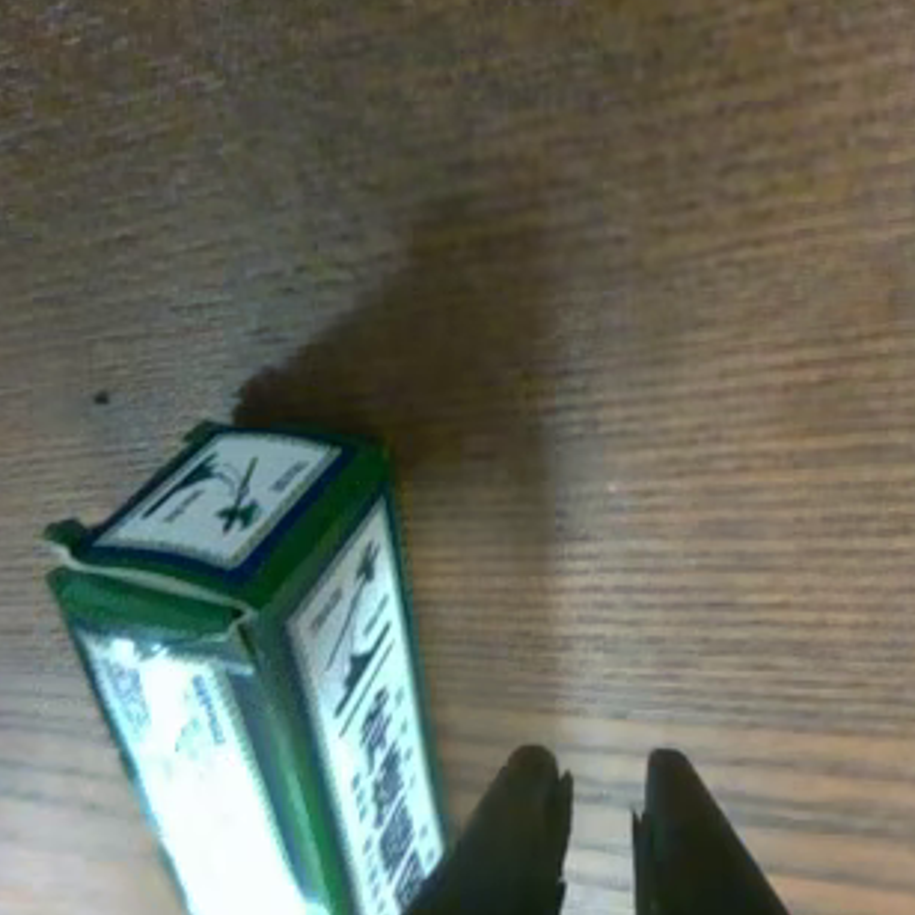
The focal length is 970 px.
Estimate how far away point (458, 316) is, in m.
0.105
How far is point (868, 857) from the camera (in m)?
0.126
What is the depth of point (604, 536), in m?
0.114
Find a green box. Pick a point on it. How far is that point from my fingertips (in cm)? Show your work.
Where the fingertips would meet: at (592, 796), depth: about 9.5 cm
Green box: at (230, 592), depth: about 9.1 cm
Forward = object depth - fingertip depth = 9.1 - 9.5 = -0.4 cm
Right of the fingertips: about -3.4 cm
Down from the fingertips: about -2.1 cm
Total distance = sqrt(forward^2 + right^2 + down^2) = sqrt((-0.4)^2 + (-3.4)^2 + (-2.1)^2) = 4.0 cm
